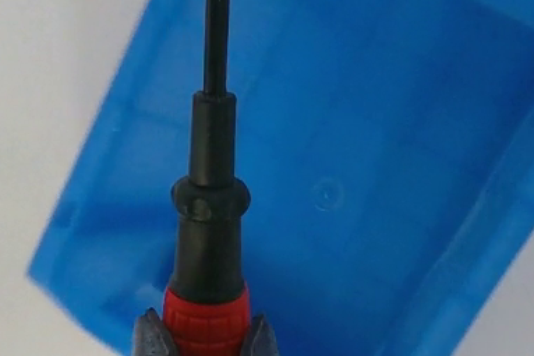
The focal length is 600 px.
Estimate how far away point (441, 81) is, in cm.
28.5
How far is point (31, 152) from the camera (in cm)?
36.4
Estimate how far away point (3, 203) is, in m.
0.374
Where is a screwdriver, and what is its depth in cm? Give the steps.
Location: (208, 309)
Edges: (177, 210), (246, 210)
Span in the image = 246 - 177 = 69 px
Actual span ≈ 1.3 cm
Depth = focal length * actual span / span in the image = 600 * 1.3 / 69 = 11.3 cm
